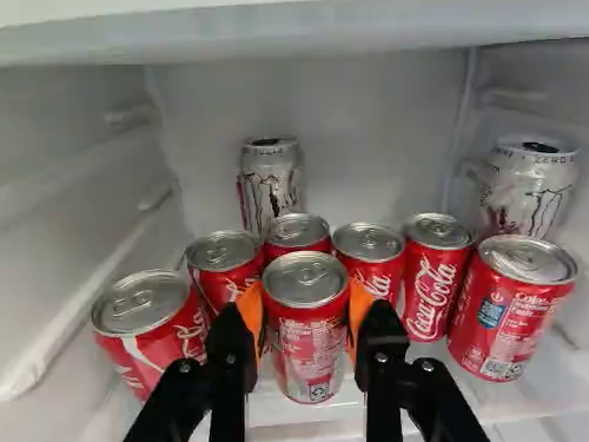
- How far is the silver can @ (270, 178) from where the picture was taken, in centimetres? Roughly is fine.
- That's 26 cm.
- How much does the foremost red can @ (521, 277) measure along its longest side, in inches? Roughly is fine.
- About 4 in.
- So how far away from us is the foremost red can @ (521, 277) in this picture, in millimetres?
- I'd say 170 mm.
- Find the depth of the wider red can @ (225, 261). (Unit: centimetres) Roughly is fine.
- I'd say 19 cm.
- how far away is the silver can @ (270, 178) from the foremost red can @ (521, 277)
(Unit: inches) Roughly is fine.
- That's roughly 8 in.
